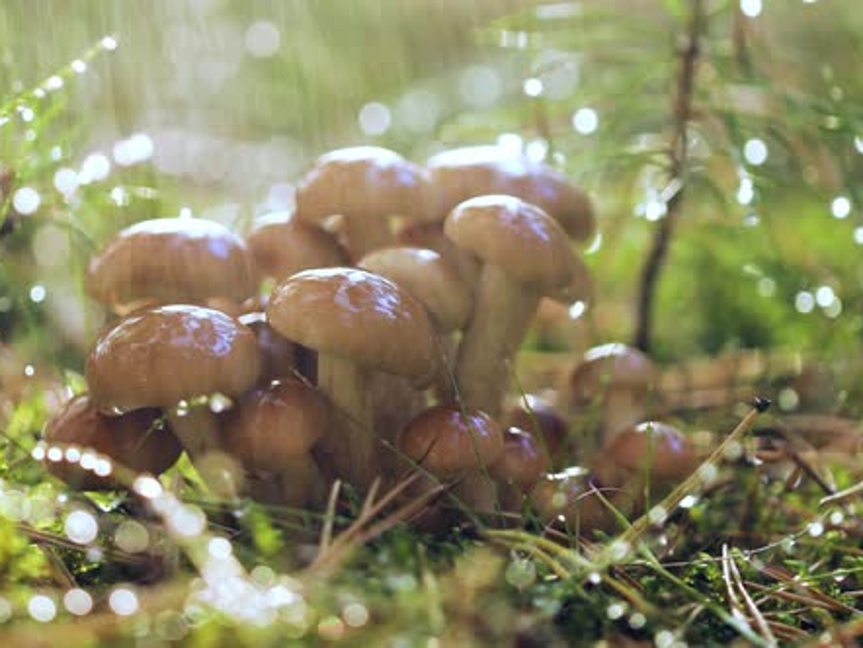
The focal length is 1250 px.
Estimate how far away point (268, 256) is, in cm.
39.7
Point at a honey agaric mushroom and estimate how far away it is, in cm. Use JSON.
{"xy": [354, 348], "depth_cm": 32.6}
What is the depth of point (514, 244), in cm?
36.0
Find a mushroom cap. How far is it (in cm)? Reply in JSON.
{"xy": [170, 358], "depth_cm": 31.6}
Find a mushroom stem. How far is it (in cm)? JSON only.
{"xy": [493, 338], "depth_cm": 39.6}
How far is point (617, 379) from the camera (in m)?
0.436
